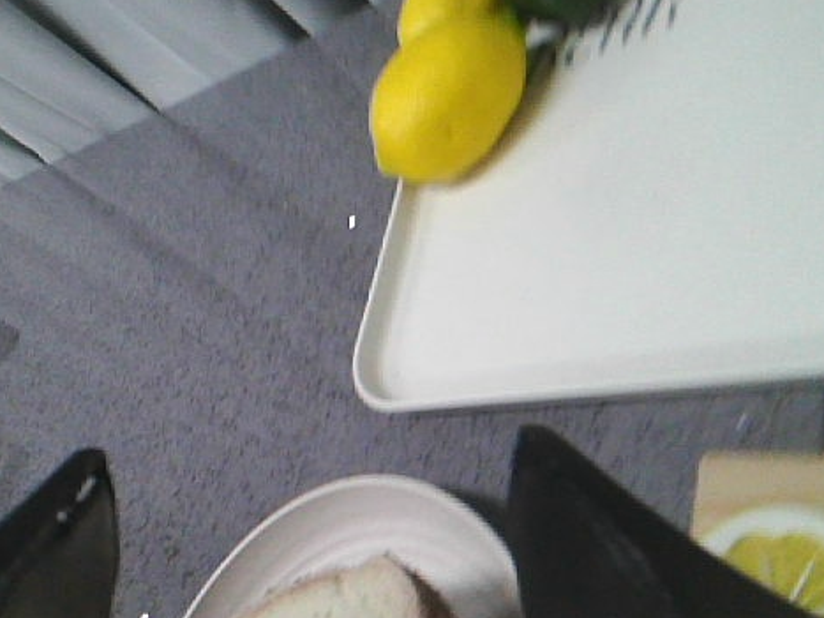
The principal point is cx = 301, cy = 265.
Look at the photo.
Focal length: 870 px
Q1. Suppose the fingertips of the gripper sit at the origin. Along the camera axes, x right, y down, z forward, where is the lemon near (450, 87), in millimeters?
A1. 66, -114, 284

